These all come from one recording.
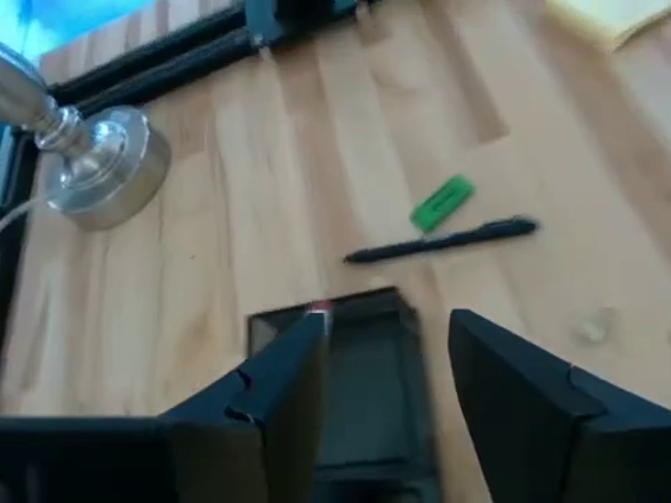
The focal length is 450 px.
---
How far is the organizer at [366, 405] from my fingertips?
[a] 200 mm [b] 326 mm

[a] 200 mm

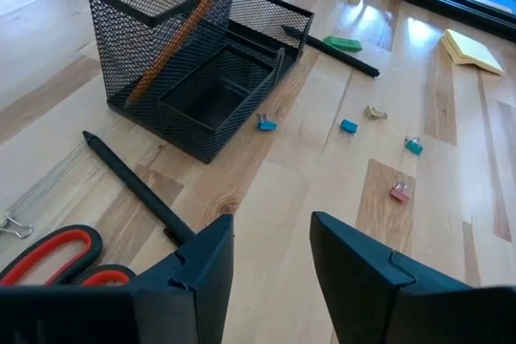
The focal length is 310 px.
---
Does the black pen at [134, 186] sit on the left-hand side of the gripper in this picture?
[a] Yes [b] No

[a] Yes

